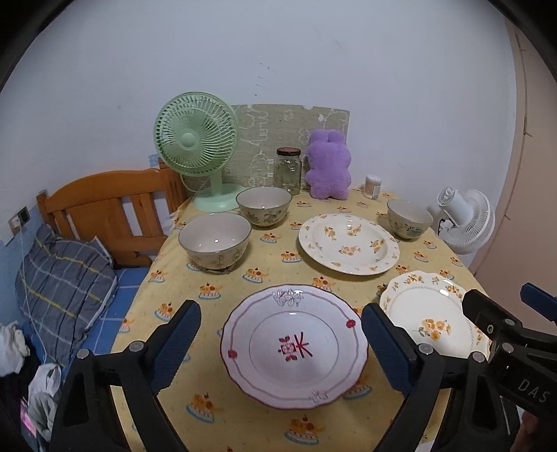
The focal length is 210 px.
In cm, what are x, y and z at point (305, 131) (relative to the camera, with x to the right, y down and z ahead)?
(7.9, -35.5, 61.8)

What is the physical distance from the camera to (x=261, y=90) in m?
0.53

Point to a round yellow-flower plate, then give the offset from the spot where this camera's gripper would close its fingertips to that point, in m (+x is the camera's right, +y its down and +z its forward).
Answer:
(348, 243), offset (0.144, -0.032, 0.309)

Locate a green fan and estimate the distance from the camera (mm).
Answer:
(197,146), 415 mm

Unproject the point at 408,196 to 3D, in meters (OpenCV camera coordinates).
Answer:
(0.530, -0.194, 0.763)

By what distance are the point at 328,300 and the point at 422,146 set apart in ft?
2.49

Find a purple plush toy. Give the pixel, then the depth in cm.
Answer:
[328, 169], 59.0 cm

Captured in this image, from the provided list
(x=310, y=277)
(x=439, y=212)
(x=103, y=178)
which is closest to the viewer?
(x=310, y=277)

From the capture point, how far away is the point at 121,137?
0.54 m

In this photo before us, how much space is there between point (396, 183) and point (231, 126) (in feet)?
2.12

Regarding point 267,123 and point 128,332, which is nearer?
point 128,332

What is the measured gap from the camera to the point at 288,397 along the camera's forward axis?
7.04 inches

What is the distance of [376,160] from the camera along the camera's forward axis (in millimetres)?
677

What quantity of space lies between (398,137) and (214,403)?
879mm

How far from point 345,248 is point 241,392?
0.33 meters

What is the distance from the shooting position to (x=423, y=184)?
2.405 feet

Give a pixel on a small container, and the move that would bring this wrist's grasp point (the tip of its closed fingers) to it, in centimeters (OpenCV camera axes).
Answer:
(373, 187), offset (30.1, -21.6, 50.5)

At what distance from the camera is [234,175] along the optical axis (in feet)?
2.26

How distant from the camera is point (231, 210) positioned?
562 mm

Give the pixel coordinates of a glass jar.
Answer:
(288, 170)

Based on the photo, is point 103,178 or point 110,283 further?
point 110,283

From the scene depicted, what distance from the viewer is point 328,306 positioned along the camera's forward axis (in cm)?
28.2
